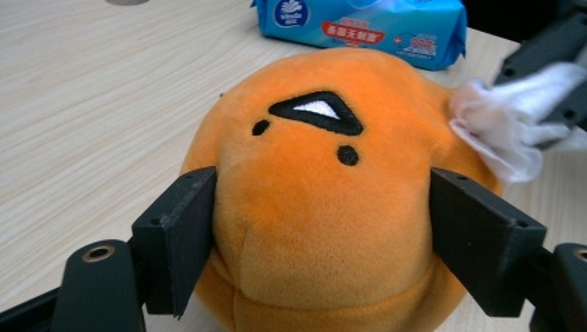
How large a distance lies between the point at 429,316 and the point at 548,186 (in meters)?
0.190

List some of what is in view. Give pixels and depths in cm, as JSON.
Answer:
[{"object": "round orange plush toy", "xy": [326, 201], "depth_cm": 7.4}]

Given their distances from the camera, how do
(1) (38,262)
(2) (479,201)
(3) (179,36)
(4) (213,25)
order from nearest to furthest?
(2) (479,201) < (1) (38,262) < (3) (179,36) < (4) (213,25)

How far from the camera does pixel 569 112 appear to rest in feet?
0.303

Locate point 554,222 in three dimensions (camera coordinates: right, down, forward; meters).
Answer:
(0.165, 0.035, 0.189)

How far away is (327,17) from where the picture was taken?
28.5 cm

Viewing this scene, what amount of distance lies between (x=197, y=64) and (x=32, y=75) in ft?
0.421

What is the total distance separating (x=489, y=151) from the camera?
0.315 feet

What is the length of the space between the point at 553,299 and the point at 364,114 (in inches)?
2.29

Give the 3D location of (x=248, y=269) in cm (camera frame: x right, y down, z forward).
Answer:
(-1.1, 2.6, 7.5)

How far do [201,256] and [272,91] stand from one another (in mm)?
52

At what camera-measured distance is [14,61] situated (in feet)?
0.822

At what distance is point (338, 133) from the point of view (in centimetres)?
8.2

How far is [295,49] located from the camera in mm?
309

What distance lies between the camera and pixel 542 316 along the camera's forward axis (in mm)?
62

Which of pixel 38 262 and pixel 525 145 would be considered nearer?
pixel 525 145

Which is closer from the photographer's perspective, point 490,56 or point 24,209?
point 24,209

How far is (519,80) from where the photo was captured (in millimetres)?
99
